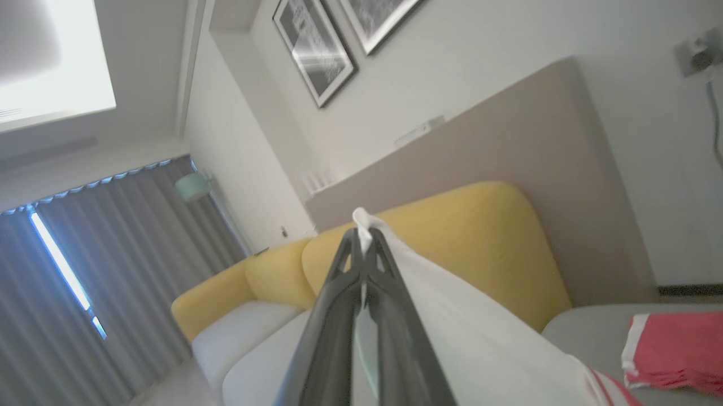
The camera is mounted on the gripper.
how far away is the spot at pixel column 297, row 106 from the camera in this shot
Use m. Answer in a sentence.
It's about 1.95 meters away.
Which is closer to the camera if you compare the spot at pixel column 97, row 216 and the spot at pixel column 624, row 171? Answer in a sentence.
I'd say the spot at pixel column 624, row 171.
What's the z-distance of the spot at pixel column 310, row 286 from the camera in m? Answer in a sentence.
I'd say 1.56 meters.
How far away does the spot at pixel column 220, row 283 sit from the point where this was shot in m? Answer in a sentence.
The spot at pixel column 220, row 283 sits about 2.38 meters away.
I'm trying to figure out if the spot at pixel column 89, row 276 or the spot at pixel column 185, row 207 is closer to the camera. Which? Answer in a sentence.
The spot at pixel column 89, row 276 is nearer the lens.
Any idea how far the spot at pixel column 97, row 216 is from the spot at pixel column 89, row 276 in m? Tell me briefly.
Around 0.58 meters.
